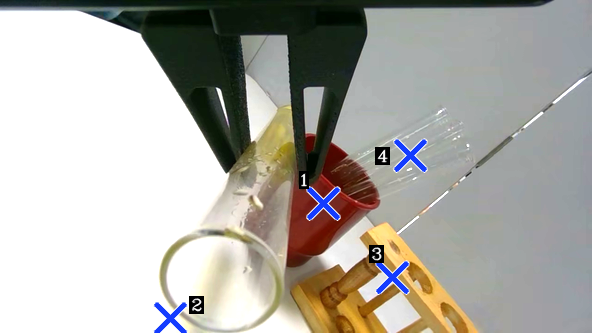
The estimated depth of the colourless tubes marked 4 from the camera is 40.0 cm.
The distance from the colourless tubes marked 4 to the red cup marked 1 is 23.7 cm.
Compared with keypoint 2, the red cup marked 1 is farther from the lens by 4.0 cm.
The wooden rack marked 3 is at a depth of 18.4 cm.
